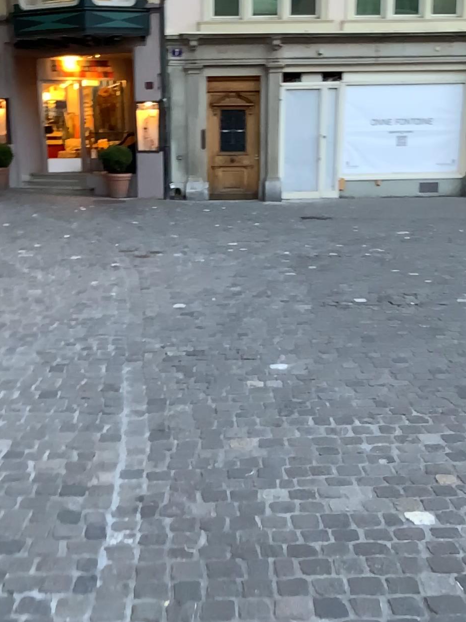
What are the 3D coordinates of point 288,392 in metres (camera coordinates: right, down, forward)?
(0.27, 0.40, 3.99)

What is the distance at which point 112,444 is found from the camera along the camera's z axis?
3.35 m

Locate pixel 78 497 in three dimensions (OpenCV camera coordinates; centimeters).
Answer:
(-56, 67, 288)

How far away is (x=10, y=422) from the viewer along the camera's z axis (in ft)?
11.7

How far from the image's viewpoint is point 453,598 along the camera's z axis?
224 centimetres

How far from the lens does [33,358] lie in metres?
4.49

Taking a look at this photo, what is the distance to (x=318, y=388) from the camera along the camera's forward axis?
4.05 meters

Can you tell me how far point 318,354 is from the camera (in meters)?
4.58

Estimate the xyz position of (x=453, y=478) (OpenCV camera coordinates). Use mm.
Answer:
(809, 616, 2984)

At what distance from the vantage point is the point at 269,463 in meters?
3.16

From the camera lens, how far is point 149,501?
9.37 ft

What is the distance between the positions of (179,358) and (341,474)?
66.4 inches

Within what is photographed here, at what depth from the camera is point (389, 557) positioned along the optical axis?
8.10ft
